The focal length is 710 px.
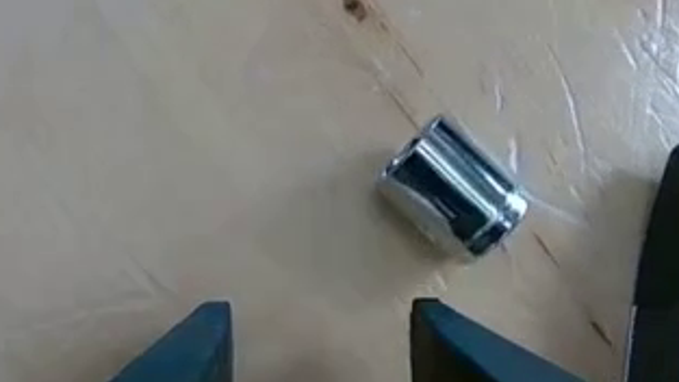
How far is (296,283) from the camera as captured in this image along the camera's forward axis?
0.12m

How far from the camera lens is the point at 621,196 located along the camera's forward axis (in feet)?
0.47

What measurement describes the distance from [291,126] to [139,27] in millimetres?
32

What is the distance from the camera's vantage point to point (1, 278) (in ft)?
0.34

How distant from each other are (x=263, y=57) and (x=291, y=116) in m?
0.01

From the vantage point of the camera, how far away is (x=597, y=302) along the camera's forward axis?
135 mm

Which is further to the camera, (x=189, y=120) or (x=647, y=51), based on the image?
(x=647, y=51)

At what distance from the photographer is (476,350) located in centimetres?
8.6

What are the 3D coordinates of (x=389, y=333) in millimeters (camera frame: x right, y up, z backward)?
(8, -24, -121)

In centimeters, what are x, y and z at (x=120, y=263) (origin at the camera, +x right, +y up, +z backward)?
(-3.5, -1.2, -11.0)

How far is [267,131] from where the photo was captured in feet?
0.40

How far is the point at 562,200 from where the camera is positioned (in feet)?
0.45

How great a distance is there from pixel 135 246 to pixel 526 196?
72mm

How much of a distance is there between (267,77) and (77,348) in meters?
0.06

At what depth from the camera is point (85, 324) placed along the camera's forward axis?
106 mm

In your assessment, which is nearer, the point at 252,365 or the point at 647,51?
the point at 252,365

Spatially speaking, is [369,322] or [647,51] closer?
[369,322]

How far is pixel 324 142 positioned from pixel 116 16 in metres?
0.04

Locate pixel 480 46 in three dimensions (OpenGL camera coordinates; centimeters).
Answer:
(2.7, 2.8, -14.1)

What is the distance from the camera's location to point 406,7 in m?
0.14
